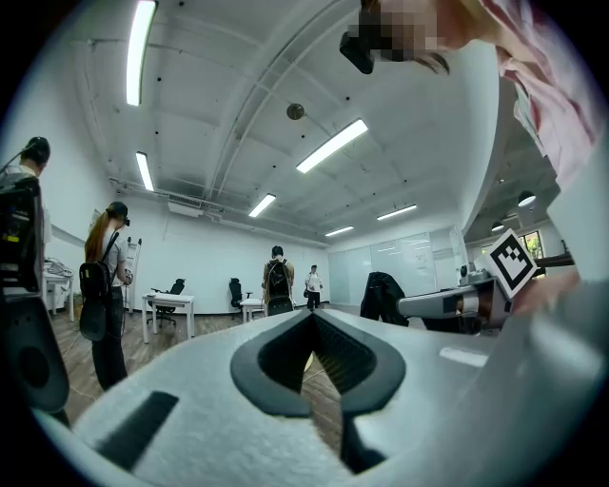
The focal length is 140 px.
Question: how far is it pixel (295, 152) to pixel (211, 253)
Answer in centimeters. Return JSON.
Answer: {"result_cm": 353.1}

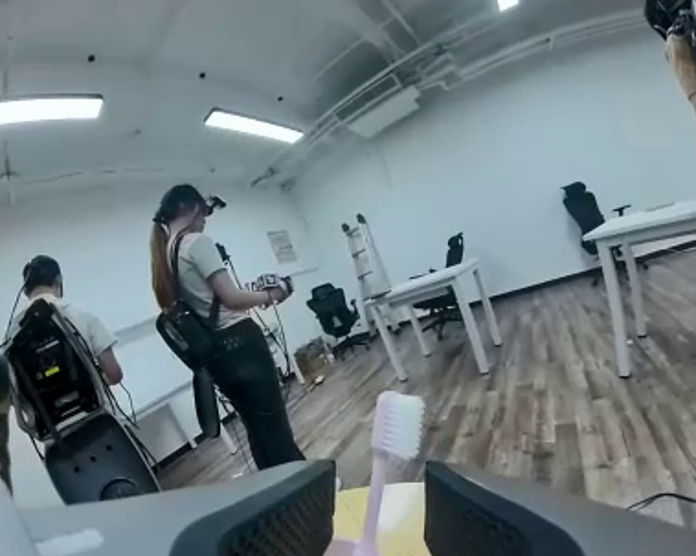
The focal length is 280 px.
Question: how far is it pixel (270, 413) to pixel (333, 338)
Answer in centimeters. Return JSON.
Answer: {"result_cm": 338.0}

